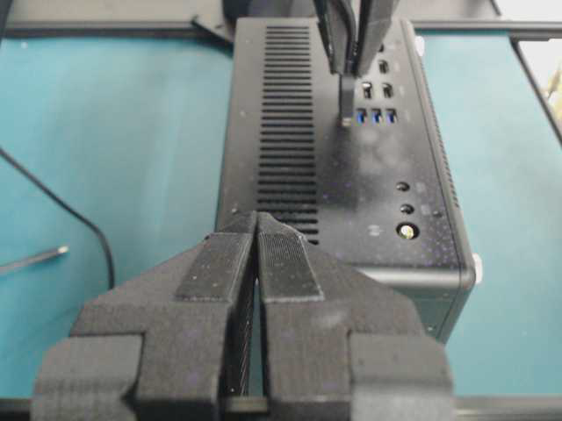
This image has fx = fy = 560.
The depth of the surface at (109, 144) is 570 millimetres.
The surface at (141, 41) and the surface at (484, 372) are 536 millimetres apart.
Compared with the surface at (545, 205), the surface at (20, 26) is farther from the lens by 171 millimetres.
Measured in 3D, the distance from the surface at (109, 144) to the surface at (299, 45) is 288 millimetres.
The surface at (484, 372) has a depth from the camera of 414 millimetres.
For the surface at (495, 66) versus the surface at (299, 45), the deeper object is the surface at (495, 66).
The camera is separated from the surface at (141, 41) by 693 millimetres.
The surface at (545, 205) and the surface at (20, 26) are 635 millimetres apart.
